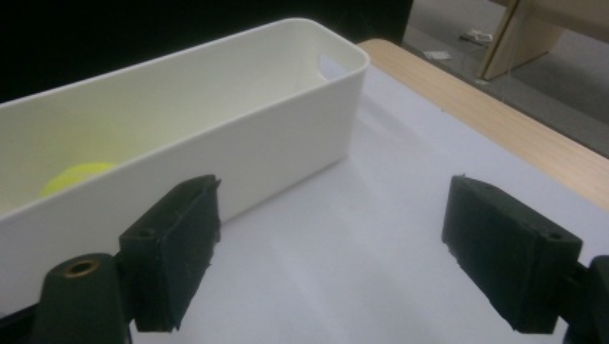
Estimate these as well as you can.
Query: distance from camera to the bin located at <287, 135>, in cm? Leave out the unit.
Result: 21.6
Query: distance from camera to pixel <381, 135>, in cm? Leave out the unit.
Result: 30.8
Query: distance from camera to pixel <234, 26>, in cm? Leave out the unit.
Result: 114.7
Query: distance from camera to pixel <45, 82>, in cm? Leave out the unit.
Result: 94.5
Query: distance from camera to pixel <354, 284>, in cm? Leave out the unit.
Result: 21.1
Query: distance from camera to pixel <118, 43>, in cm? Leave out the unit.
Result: 97.5
